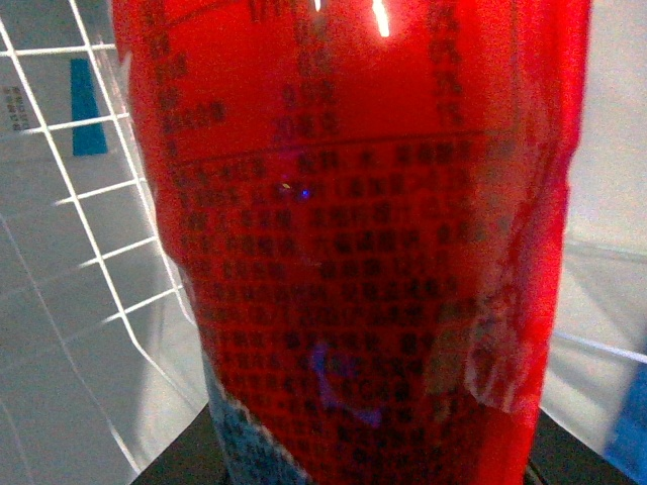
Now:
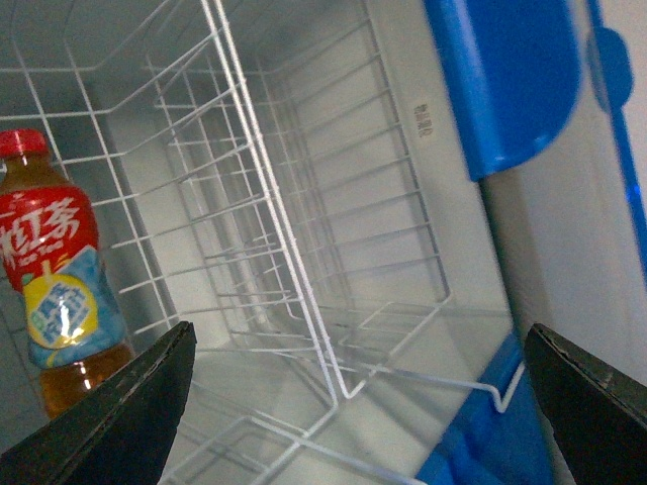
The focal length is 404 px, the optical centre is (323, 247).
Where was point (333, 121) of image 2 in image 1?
out of view
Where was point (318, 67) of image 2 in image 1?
out of view
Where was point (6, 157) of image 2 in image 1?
out of view
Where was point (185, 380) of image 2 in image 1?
on the gripper
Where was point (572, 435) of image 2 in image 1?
on the gripper
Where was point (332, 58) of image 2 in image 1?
out of view
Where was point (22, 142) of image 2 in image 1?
out of view
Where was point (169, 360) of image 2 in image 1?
on the gripper
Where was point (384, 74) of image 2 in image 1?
out of view
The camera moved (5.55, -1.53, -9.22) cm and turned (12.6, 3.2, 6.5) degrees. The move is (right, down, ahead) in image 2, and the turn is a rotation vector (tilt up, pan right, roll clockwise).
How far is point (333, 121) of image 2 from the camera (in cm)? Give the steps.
In image 1: out of view, so can't triangulate
Depth ≈ 51.2 cm
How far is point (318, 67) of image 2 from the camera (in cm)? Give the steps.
In image 1: out of view, so can't triangulate
Depth ≈ 50.3 cm
